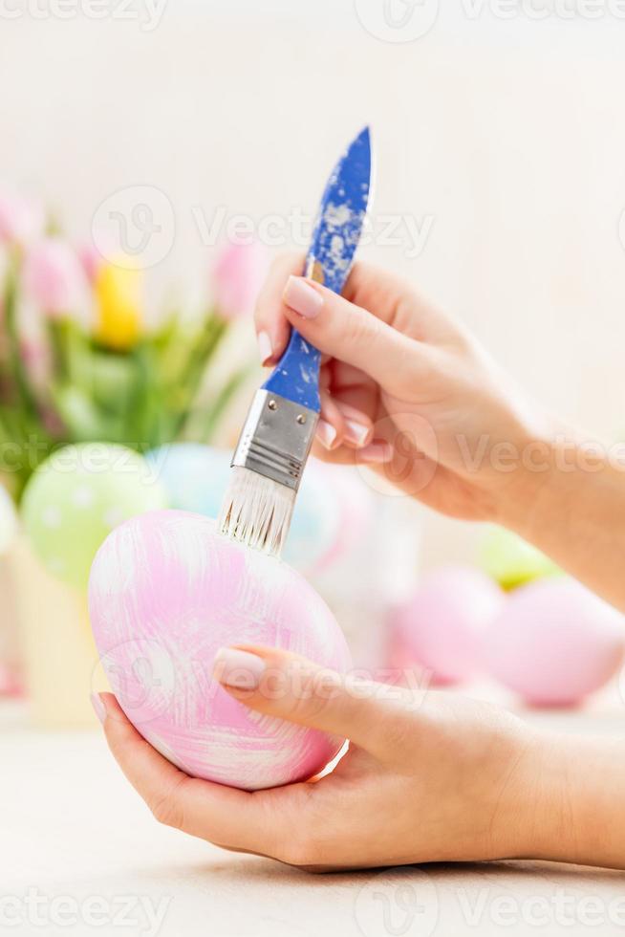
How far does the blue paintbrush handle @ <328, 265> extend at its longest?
117 millimeters
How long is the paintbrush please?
170 millimeters
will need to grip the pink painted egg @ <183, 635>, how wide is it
80 millimeters
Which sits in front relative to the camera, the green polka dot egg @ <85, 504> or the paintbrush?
The paintbrush
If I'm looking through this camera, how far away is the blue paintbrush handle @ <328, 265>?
708 millimeters
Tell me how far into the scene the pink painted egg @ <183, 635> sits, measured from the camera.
601 millimeters
